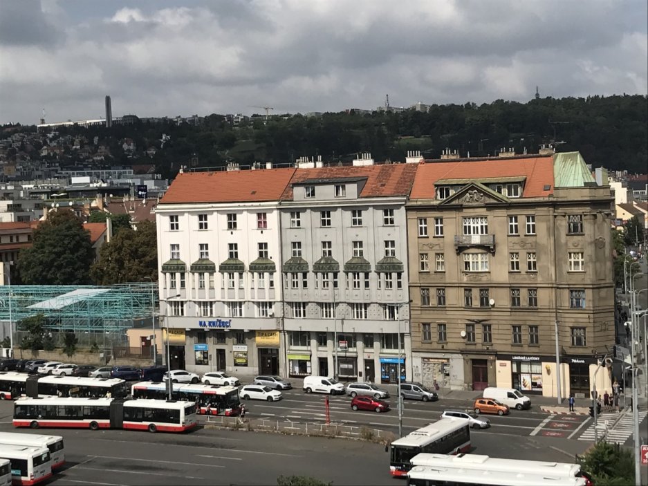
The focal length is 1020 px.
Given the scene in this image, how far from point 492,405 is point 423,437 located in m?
19.2

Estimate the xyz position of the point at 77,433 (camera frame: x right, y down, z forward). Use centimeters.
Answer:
(-1752, 1358, 7281)

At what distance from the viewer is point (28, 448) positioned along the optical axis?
59.7 m

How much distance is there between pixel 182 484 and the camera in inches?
2233

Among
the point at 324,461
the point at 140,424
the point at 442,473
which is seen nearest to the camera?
the point at 442,473

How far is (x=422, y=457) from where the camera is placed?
5406cm

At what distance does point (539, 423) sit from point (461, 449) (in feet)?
42.1

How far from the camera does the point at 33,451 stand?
194 feet

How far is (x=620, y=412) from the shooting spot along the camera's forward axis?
75125 mm

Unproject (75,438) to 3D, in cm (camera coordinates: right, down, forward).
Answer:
(-1726, 1357, 7094)

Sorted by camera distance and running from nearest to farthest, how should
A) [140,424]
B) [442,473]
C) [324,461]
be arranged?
[442,473] < [324,461] < [140,424]

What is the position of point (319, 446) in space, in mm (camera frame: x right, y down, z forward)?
(-307, 12958, 65000)

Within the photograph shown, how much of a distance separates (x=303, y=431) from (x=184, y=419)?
8619 millimetres

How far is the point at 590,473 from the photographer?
51.8m

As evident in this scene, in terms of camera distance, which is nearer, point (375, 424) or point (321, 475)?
point (321, 475)

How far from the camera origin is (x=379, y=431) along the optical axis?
221 ft

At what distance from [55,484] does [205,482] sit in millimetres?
9155

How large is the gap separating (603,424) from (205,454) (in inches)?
1094

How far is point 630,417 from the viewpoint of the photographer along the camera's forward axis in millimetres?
73062

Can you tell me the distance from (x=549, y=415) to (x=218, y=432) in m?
24.2

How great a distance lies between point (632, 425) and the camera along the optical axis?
70.6 meters

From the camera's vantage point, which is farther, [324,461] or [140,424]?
[140,424]

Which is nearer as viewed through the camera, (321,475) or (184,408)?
(321,475)
